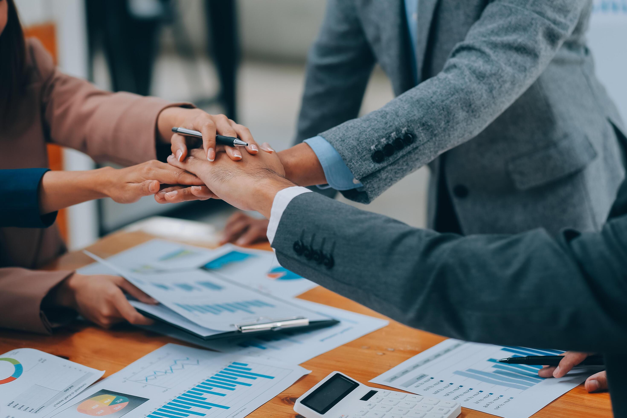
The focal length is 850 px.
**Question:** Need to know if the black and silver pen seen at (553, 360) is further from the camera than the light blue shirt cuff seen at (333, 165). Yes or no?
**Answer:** No

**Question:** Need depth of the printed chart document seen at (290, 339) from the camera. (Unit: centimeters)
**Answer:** I'd say 100.1 cm.

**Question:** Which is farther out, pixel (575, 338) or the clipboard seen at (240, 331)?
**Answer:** The clipboard seen at (240, 331) is further away.

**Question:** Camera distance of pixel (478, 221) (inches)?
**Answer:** 50.0 in from the camera.

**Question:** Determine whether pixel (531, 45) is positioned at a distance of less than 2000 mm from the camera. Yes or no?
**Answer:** Yes

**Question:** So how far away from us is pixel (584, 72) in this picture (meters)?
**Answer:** Maybe 1.261 m.

